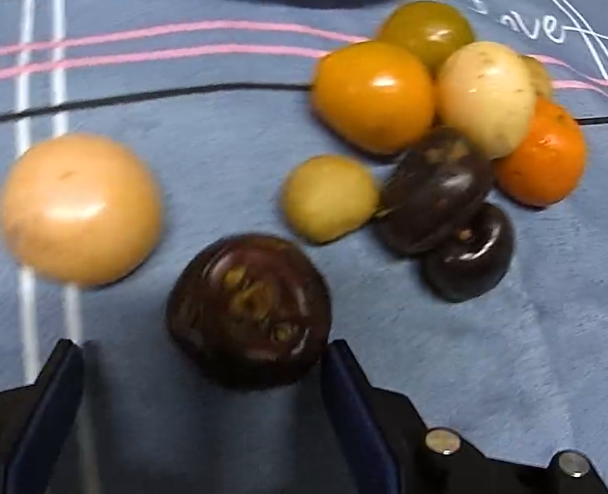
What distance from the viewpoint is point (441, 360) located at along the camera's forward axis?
0.15 m

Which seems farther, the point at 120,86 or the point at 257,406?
the point at 120,86

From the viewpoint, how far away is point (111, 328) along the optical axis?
0.12m

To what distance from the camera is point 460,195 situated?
0.425 feet

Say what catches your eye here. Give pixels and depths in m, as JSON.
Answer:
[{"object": "pale orange fruit", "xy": [81, 210], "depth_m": 0.107}, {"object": "dark purple fruit", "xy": [250, 310], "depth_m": 0.113}]

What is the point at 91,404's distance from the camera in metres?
0.11

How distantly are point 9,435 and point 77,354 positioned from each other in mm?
36

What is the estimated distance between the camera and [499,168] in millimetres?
168

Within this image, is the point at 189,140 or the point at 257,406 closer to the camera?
the point at 257,406

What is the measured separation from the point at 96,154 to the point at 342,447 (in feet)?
0.31

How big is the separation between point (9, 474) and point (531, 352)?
0.522 ft

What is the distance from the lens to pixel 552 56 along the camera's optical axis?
0.748ft

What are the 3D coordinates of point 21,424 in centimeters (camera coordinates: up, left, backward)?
(-3.4, 5.0, -7.3)

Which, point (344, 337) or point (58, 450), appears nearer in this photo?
point (58, 450)

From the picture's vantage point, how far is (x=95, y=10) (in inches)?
6.37

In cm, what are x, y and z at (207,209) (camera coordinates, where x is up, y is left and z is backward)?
(1.2, 3.0, -14.5)

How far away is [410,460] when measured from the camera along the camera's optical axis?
7.9 centimetres

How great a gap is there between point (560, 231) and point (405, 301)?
0.280 feet
